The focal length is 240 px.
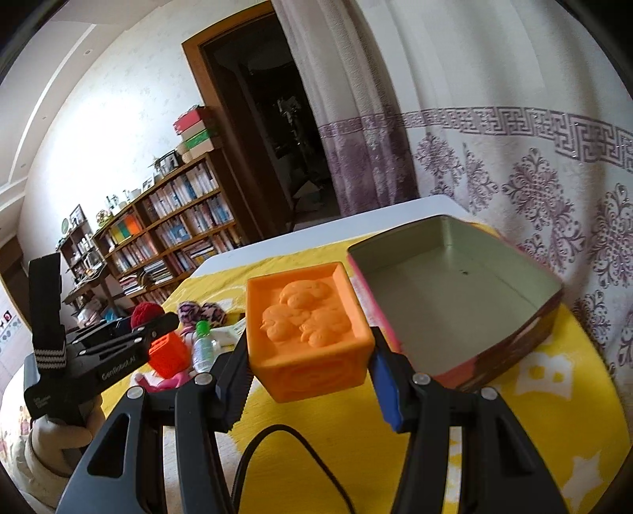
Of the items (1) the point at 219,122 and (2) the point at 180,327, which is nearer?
(2) the point at 180,327

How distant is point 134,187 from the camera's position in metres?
1.595

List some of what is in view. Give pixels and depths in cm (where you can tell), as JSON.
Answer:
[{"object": "black cable", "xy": [279, 428]}, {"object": "open pink tin", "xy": [455, 301], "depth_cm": 25.4}, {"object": "orange rubber cube", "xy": [307, 328], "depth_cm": 10.2}, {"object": "pompom", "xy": [144, 312], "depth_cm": 19.1}, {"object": "green-capped bottle", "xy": [205, 348], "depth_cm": 29.2}]

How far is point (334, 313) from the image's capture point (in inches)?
4.21

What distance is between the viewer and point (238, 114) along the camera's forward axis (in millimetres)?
1656

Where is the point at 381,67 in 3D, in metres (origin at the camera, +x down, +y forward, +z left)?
(-0.605, 0.514, -0.207)

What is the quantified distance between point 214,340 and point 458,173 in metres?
0.592

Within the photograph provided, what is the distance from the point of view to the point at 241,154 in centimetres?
152.6

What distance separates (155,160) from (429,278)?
6.603 feet

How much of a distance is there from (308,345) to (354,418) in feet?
0.453

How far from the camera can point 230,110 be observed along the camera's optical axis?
4.613 feet

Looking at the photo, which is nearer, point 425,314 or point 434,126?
point 425,314

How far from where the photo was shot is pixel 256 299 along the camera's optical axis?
0.117 meters

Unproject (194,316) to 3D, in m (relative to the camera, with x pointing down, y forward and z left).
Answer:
(0.077, 0.367, 0.196)

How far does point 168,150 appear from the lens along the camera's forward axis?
1.449 m

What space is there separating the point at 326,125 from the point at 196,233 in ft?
4.438

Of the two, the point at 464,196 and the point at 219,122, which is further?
the point at 219,122

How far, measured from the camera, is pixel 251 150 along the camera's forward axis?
1.781 meters
